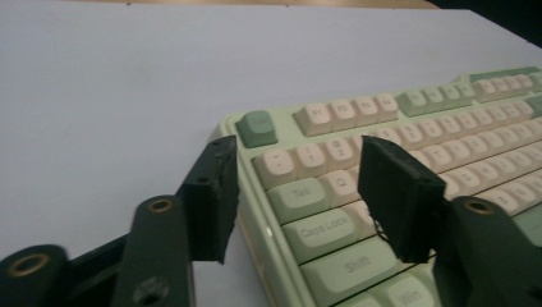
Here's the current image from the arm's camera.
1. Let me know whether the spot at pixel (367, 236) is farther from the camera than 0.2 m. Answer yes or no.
No.
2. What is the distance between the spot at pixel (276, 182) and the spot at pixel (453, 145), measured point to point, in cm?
12.5 cm.
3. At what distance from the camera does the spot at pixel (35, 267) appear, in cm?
5.2 cm.
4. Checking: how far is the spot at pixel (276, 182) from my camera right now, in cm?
13.6 cm.
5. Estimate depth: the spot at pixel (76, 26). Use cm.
25.6 cm.
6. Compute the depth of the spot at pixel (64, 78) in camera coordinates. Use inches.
8.1 in.
